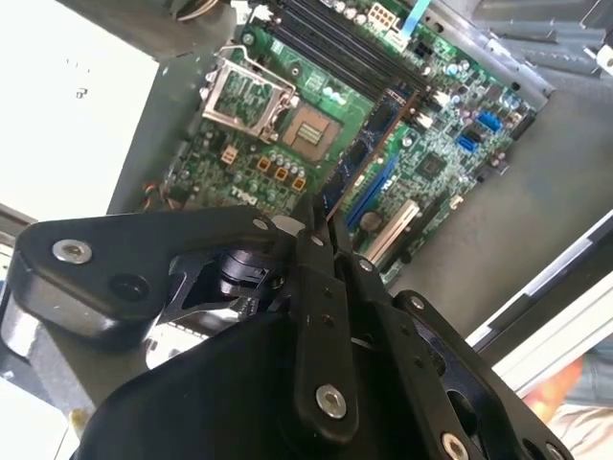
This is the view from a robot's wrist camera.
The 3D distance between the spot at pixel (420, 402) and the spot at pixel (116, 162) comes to 190 mm.
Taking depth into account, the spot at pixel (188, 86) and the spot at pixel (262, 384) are 236 mm apart.
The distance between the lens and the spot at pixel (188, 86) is 256 mm.
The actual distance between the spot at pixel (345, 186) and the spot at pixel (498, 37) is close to 222 mm.
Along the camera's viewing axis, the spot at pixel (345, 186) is 146 mm out.
